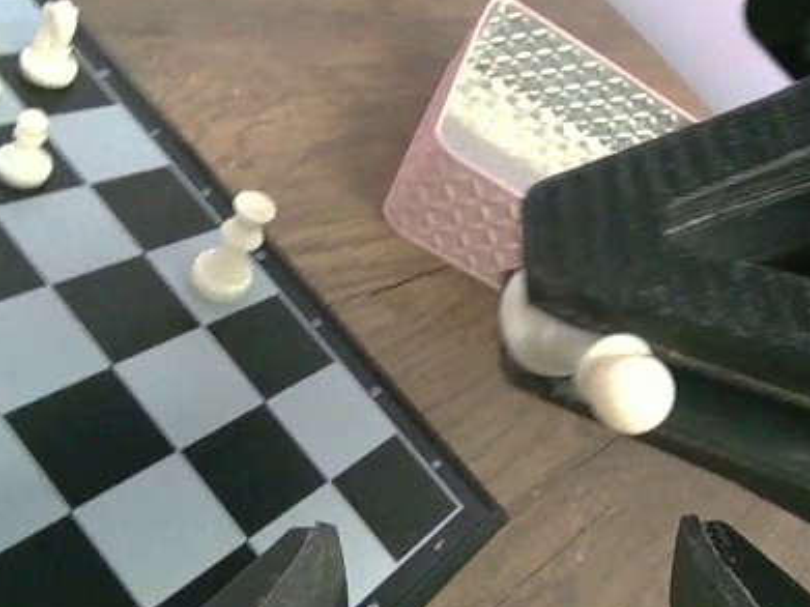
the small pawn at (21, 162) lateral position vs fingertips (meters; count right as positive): -0.151
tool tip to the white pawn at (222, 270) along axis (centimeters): 16.3
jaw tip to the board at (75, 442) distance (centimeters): 16.3
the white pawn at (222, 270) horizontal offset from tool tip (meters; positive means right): -0.091
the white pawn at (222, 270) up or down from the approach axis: down
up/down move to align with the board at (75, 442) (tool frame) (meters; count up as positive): -0.057
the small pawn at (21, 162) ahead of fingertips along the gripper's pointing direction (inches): 6.7
